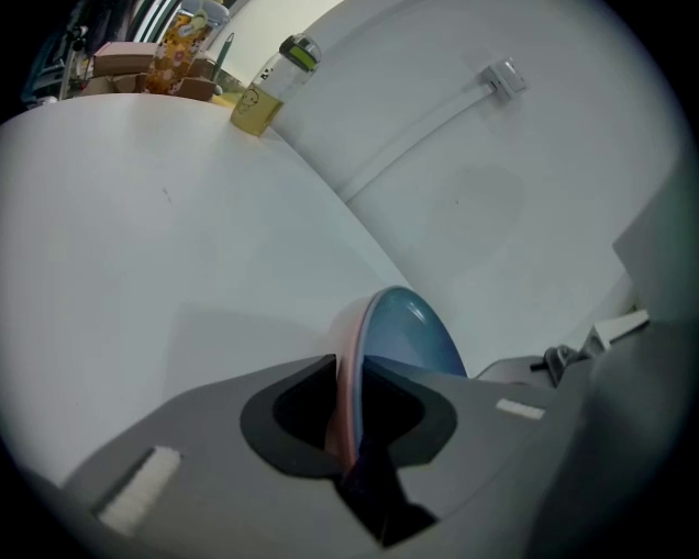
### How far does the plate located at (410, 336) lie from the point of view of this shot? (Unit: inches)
roughly 6.8 inches

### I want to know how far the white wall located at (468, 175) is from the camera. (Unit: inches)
roughly 11.8 inches

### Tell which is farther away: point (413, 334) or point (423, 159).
point (423, 159)

